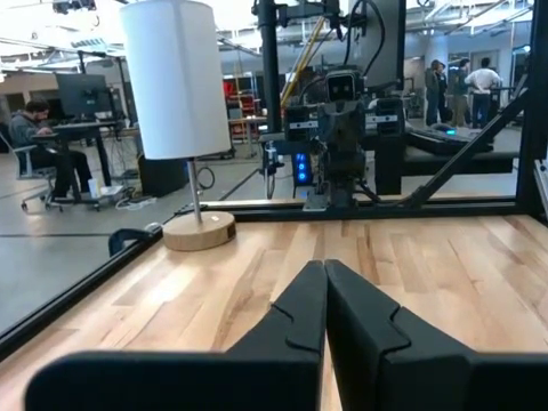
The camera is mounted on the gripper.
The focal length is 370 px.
Operator: How far off is the surface at column 466, row 217 from whoever took this picture?
1. 0.71 metres 2. 1.08 metres
Robot: 1
Operator: What is the distance between the surface at column 90, row 135 and the surface at column 72, row 138, measured point to point?
1. 0.19 metres 2. 0.07 metres 3. 0.04 metres 4. 0.12 metres
Robot: 1
Operator: Could you estimate how far the surface at column 90, row 135 is from the camera?
1. 4.15 metres 2. 2.74 metres
Robot: 1
